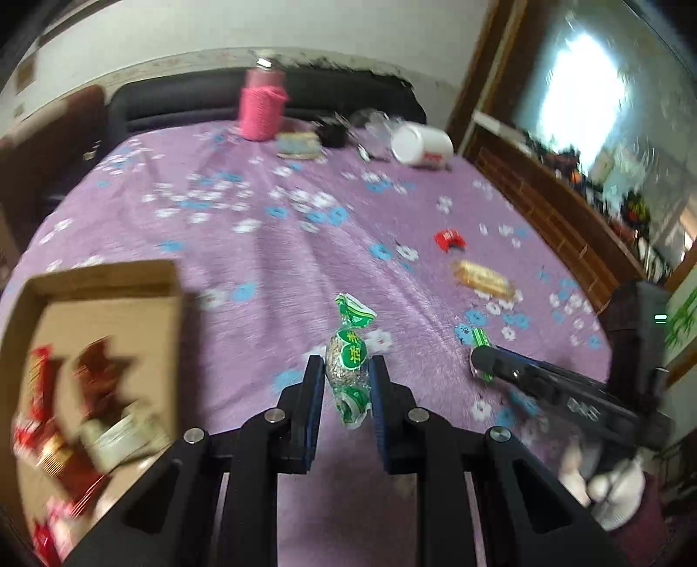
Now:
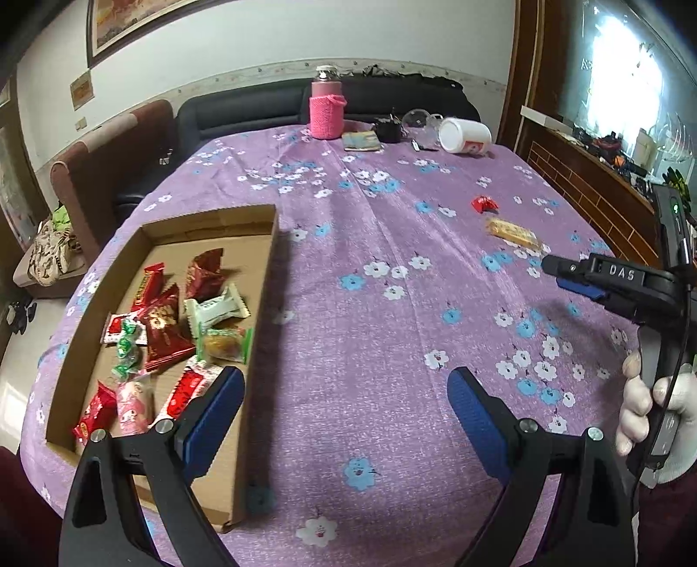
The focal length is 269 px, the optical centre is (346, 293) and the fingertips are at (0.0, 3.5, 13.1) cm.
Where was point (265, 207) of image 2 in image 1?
[160, 262]
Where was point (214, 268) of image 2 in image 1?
[102, 371]
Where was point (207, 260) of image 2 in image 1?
[92, 359]
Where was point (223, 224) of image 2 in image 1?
[114, 283]
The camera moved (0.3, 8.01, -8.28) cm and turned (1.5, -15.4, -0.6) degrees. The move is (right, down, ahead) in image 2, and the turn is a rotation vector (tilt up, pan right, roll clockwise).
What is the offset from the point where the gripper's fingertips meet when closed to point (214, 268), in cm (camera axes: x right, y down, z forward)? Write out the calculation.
Match in image 1: (102, 371)
Lens distortion: too large to triangulate
Depth ≈ 24.7 cm
Right of the camera ≈ -13.4 cm
Down from the camera ≈ -2.5 cm
From the fingertips = (right, down, depth) - fingertips = (-13.4, -2.5, 24.7) - (0.0, 3.5, 13.1) = (-13.4, -6.0, 11.6) cm
Between the fingers? no
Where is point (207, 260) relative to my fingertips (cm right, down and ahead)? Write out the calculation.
Match in image 1: (92, 359)
Lens distortion: too large to triangulate
Depth ≈ 23.9 cm
Right of the camera ≈ -13.8 cm
Down from the camera ≈ -3.3 cm
From the fingertips = (right, down, depth) - fingertips = (-13.8, -3.3, 23.9) - (0.0, 3.5, 13.1) = (-13.8, -6.8, 10.8) cm
Between the fingers? no
